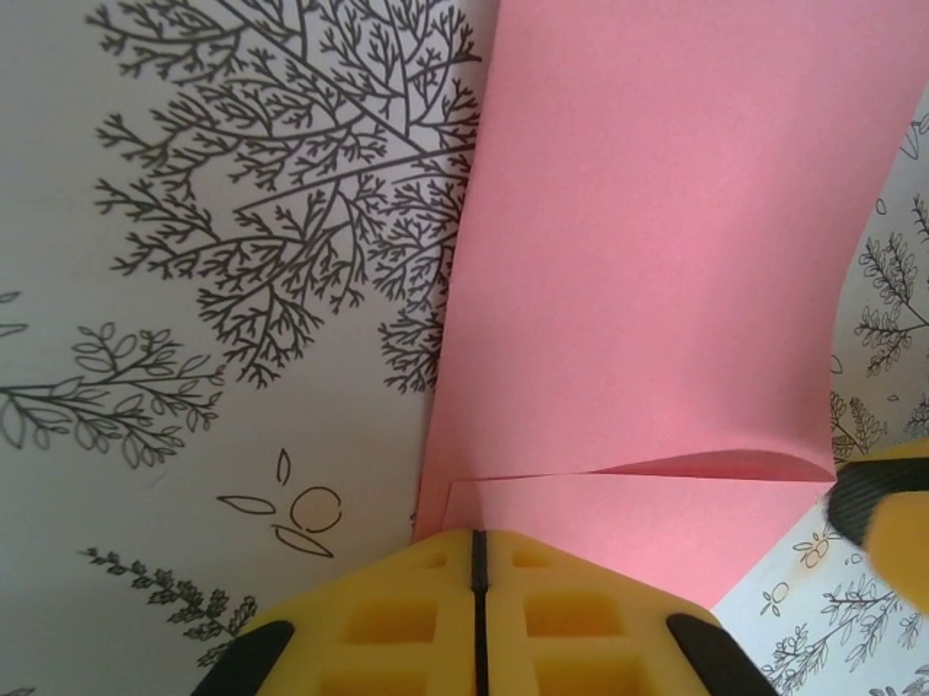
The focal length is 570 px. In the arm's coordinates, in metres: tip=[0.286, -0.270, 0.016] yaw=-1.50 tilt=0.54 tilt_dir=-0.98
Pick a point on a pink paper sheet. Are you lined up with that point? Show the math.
Pink paper sheet: pixel (682, 166)
Where the gripper would land: (476, 551)
Error right in the picture ≈ 0.039 m
Error up in the picture ≈ 0.062 m
Picture right, in the arm's axes = (cos(yaw), sin(yaw)) = (cos(-1.50), sin(-1.50)) = (0.071, -0.997)
Picture up, in the arm's axes = (-sin(yaw), cos(yaw)) = (0.997, 0.071)
Move = error right × picture right + error up × picture up = 0.039 × (0.071, -0.997) + 0.062 × (0.997, 0.071) = (0.065, -0.034) m
Goal = tip + move = (0.286, -0.270) + (0.065, -0.034) = (0.351, -0.304) m
Distance to move = √(0.065² + (-0.034)²) = 0.073 m
Lined up (within 0.02 m)? 0.073 ≥ 0.02, so no
